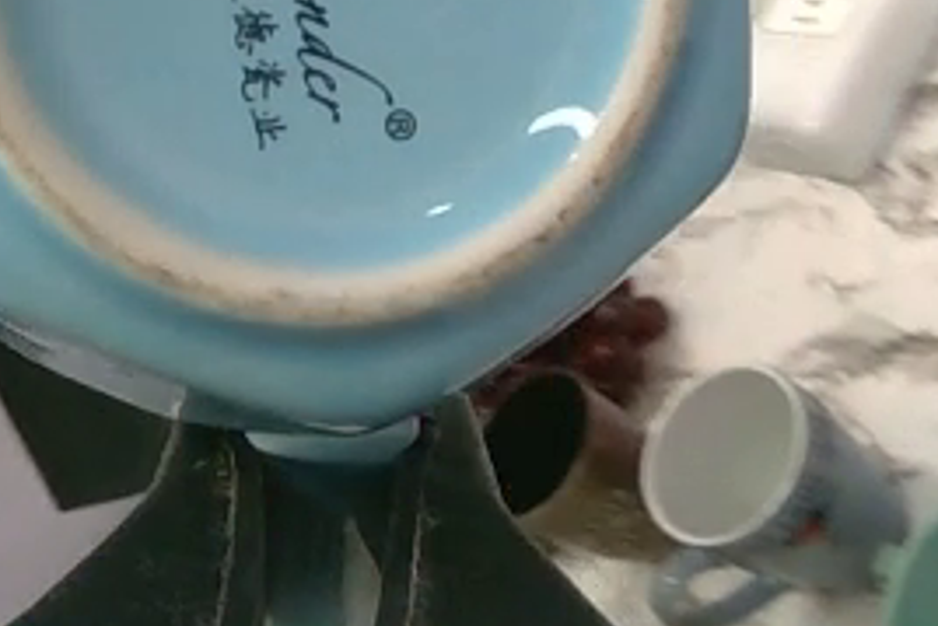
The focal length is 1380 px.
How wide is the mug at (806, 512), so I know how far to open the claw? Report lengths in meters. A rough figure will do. 0.08
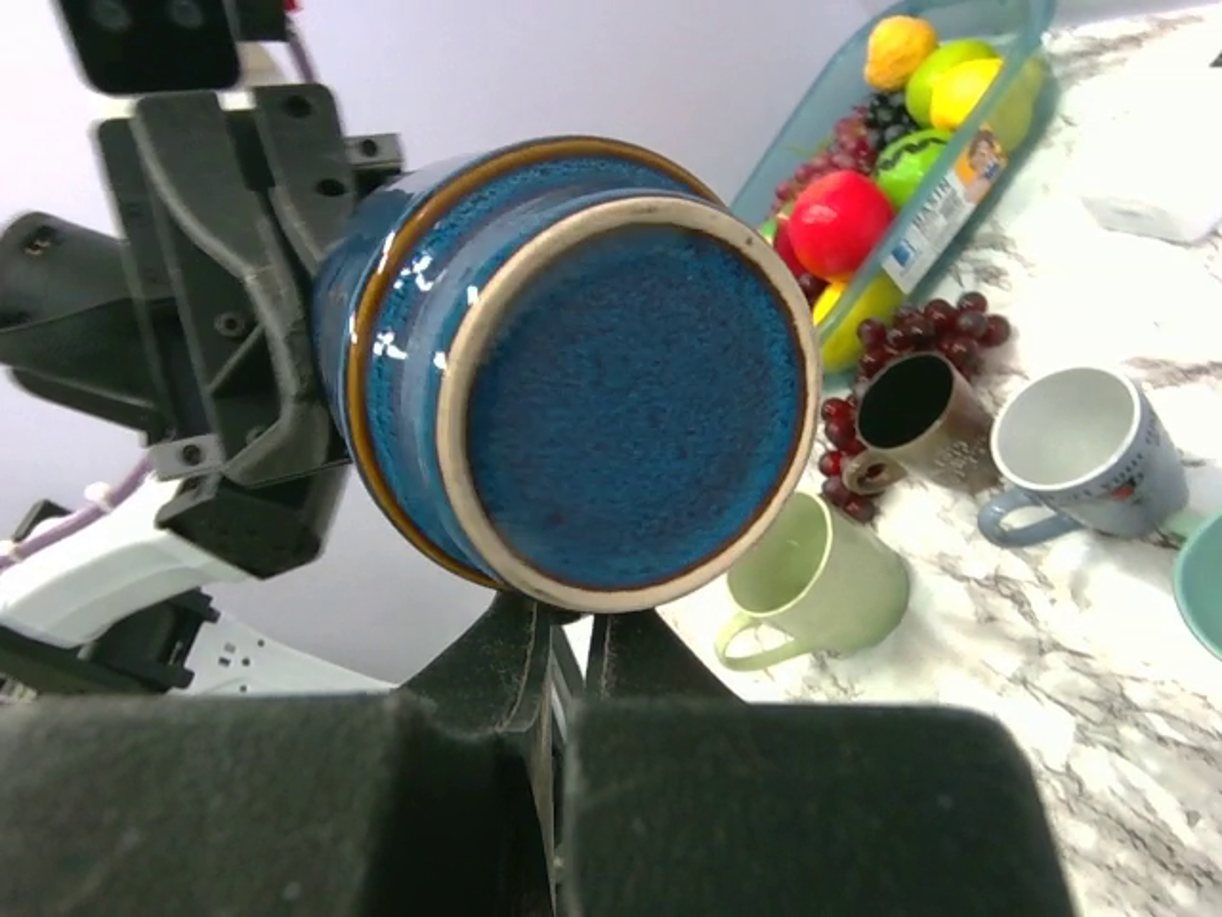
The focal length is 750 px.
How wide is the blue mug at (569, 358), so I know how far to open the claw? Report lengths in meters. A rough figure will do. 0.06
